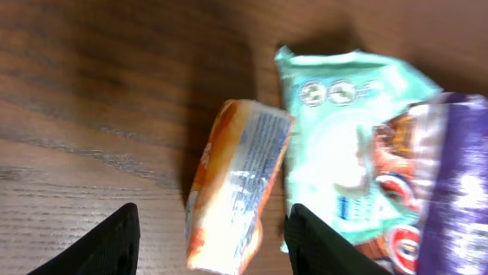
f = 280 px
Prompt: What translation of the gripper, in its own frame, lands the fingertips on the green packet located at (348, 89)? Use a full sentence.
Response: It's 7.1 cm to the right, 2.2 cm up and 6.7 cm forward.

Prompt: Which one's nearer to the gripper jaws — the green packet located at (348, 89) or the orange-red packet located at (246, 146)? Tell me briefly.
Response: Closer one's the orange-red packet.

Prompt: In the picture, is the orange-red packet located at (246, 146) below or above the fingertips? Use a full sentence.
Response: In the picture, the orange-red packet located at (246, 146) is above the fingertips.

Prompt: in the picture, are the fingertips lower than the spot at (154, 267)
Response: No.

